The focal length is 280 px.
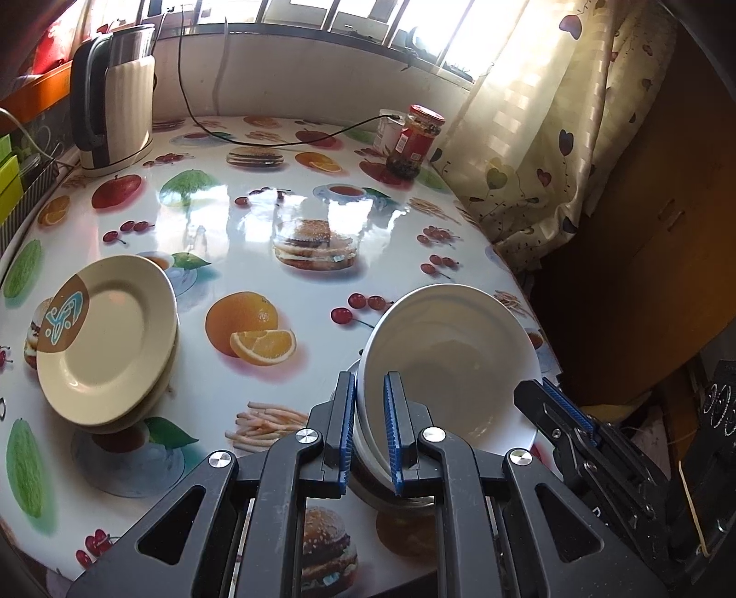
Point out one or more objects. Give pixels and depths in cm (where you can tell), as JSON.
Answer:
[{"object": "glossy fruit-print cloth", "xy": [247, 323], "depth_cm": 22.6}, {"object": "red-lidded jar", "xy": [415, 140], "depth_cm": 41.7}, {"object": "white bowl", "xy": [455, 358], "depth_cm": 15.6}, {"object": "curtain", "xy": [542, 115], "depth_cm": 40.5}, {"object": "electric kettle", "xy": [117, 96]}]

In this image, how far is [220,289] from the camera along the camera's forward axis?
23.5 cm

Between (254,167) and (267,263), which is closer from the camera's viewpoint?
(267,263)

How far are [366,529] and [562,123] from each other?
2.563 ft

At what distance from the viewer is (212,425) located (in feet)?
0.561

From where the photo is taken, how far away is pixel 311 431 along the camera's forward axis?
3.15 inches

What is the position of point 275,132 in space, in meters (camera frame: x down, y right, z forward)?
(-0.343, -0.175, 0.453)

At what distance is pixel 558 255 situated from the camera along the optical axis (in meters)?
0.850

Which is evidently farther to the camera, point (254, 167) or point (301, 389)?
point (254, 167)

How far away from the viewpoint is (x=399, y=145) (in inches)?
17.17

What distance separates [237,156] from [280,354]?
0.341m

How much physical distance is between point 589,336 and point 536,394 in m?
0.959

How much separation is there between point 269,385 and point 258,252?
14.1cm

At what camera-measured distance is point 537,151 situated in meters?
0.536

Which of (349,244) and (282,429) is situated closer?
(282,429)

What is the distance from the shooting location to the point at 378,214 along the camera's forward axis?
1.240 feet

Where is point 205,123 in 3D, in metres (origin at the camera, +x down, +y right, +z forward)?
(-0.376, -0.326, 0.413)

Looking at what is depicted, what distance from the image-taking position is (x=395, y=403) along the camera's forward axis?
0.309ft
